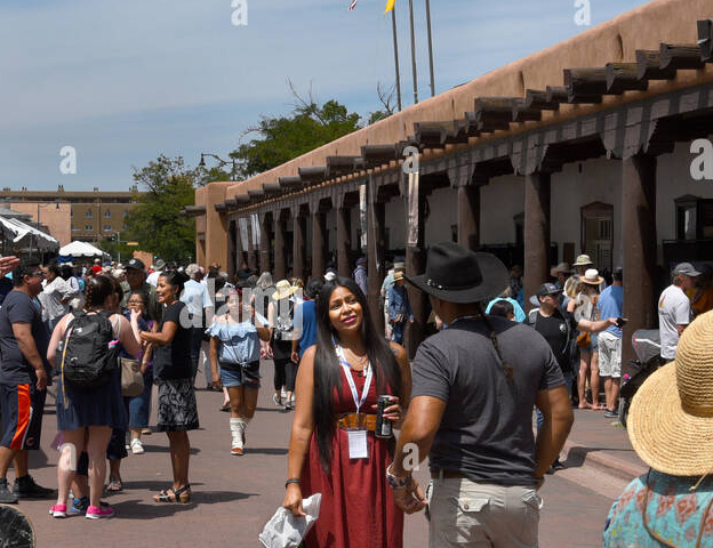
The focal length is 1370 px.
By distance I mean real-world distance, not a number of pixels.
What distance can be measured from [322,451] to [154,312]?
7543mm

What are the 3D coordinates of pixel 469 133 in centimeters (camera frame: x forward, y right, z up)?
(2077, 165, 208)

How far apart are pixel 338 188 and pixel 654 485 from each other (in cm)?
3001

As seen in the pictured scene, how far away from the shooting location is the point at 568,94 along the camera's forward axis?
1690cm

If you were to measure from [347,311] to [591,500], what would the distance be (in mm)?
6311

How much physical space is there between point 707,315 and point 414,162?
1836 centimetres

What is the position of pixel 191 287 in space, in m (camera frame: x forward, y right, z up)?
(19.96, -2.41, -0.19)

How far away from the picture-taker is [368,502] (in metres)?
5.87

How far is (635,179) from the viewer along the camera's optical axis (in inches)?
670

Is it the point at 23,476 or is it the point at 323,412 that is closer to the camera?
the point at 323,412

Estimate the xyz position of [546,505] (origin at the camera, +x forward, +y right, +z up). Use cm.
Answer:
(1151, 158, -193)

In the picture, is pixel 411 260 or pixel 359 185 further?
pixel 359 185

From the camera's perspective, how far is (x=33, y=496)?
11.3 meters

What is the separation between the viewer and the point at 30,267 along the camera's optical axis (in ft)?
41.0

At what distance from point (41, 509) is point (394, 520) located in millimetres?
5649

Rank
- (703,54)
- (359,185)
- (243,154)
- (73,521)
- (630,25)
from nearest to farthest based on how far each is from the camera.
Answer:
(73,521) → (703,54) → (630,25) → (359,185) → (243,154)

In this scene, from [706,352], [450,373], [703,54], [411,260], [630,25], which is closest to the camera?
[706,352]

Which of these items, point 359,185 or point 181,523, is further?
point 359,185

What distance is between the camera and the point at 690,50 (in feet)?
44.2

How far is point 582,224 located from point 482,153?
4258mm

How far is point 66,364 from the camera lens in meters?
9.97

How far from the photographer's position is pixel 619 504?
2.95 m

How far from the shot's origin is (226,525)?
10.2 meters
